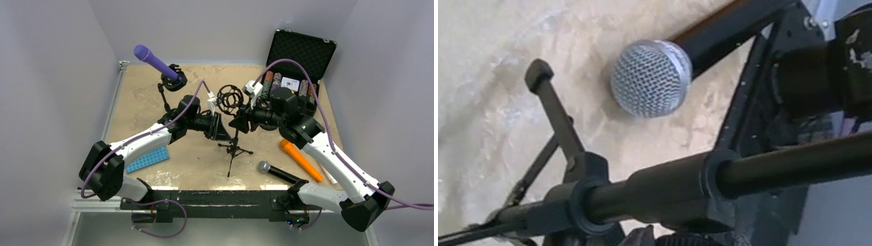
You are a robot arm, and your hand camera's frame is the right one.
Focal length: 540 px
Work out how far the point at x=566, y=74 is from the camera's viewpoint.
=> ~347mm
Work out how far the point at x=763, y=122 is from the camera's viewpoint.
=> ~459mm
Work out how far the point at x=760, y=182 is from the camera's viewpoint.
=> ~128mm
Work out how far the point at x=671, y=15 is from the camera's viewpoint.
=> ~422mm
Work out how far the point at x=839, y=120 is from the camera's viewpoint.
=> ~529mm
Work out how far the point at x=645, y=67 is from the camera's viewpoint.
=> ~335mm
